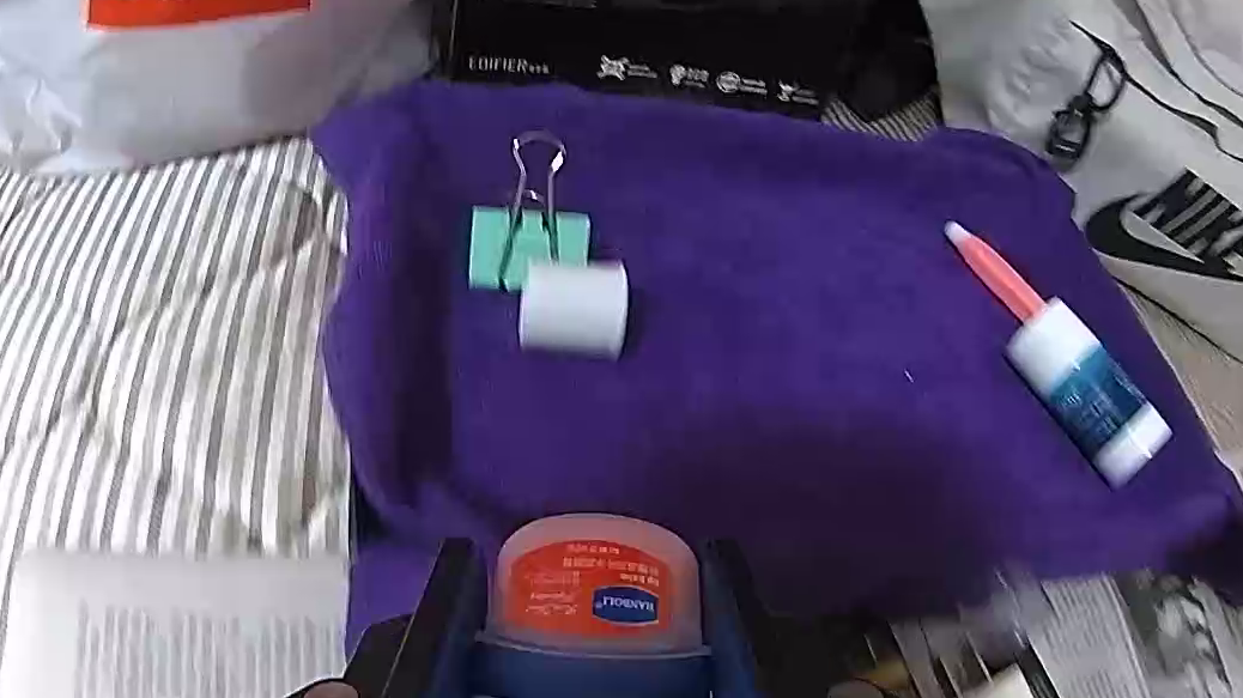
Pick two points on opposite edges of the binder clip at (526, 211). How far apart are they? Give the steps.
Real size ≈ 3.9 cm
Edges: (474, 207), (585, 216)
Apparent size = √((585 − 474)² + (216 − 207)²) = 111 px
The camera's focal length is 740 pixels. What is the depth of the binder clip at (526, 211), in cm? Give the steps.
Depth = focal length × real size / apparent size = 740 × 3.9 / 111 = 26.0 cm
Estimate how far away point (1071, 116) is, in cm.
29.7
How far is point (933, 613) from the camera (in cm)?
20.0
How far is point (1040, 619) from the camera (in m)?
0.210
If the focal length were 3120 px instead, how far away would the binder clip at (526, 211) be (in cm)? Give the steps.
Depth = focal length × real size / apparent size = 3120 × 3.9 / 111 = 109.6 cm
